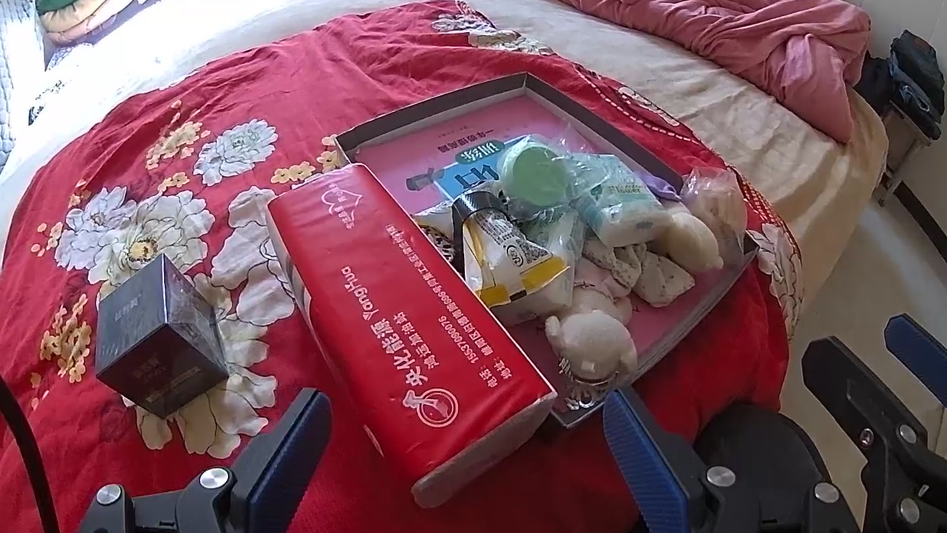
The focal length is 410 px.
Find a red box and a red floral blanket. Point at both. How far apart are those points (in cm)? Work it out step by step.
Red box: pixel (401, 310), depth ≈ 17.8 cm
Red floral blanket: pixel (161, 190), depth ≈ 35.1 cm
Difference across the image ≈ 33.3 cm
Depth difference = 35.1 − 17.8 = 17.3 cm
Distance = √(difference across the image² + depth difference²) = √(33.3² + 17.3²) = 37.5 cm
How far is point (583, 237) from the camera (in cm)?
25.7
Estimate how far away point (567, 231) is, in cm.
24.7
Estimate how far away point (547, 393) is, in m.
0.161
